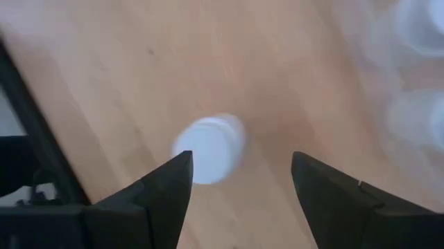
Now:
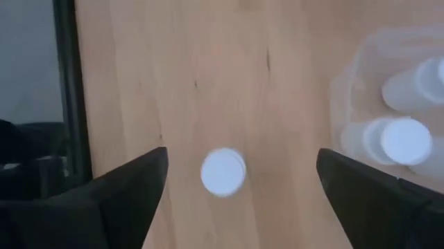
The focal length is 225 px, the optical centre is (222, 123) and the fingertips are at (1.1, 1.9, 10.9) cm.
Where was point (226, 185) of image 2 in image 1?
[214, 167]
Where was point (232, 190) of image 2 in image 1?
[223, 172]
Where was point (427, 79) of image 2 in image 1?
out of view
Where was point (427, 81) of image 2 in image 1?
out of view
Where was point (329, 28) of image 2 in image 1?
out of view
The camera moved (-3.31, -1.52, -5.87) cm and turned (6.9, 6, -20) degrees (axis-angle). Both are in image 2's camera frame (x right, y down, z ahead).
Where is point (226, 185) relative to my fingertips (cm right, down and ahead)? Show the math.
In image 1: (214, 167)
Lens distortion: small
With the camera's turn undone = (214, 167) rotated by (-6.9, -6, 20) degrees = (170, 186)
Disparity in x = 170 - 226 = -56 px
Pixels from centre = 170 - 222 = -52 px
Depth = (focal length · move right - pixels from centre · move ahead) / disparity = (225 · (-3.31) - (-52) · (-5.87)) / (-56) = (-744.75 - 305.24) / (-56) = -1049.99 / (-56) = 18.7 cm
Right of the camera = (x - centre x) · depth / focal length = (226 - 222) · 18.7 / 225 = 0.3 cm
Down from the camera = (y - centre y) · depth / focal length = (185 - 123) · 18.7 / 225 = 5.2 cm
From the fingertips = (right, down, depth) - fingertips = (0.3, 5.2, 18.7) - (1.1, 1.9, 10.9) = (-0.8, 3.3, 7.8) cm
Is that point where the fingertips would close? no
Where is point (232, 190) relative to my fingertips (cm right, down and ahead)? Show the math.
In image 1: (223, 172)
Lens distortion: small
With the camera's turn undone = (223, 172) rotated by (-6.9, -6, 20) degrees = (177, 194)
Disparity in x = 177 - 232 = -55 px
Pixels from centre = 177 - 222 = -45 px
Depth = (focal length · move right - pixels from centre · move ahead) / disparity = (225 · (-3.31) - (-45) · (-5.87)) / (-55) = (-744.75 - 264.15) / (-55) = -1008.9 / (-55) = 18.3 cm
Right of the camera = (x - centre x) · depth / focal length = (232 - 222) · 18.3 / 225 = 0.8 cm
Down from the camera = (y - centre y) · depth / focal length = (190 - 123) · 18.3 / 225 = 5.4 cm
From the fingertips = (right, down, depth) - fingertips = (0.8, 5.4, 18.3) - (1.1, 1.9, 10.9) = (-0.3, 3.5, 7.4) cm
Is that point where the fingertips would close? no
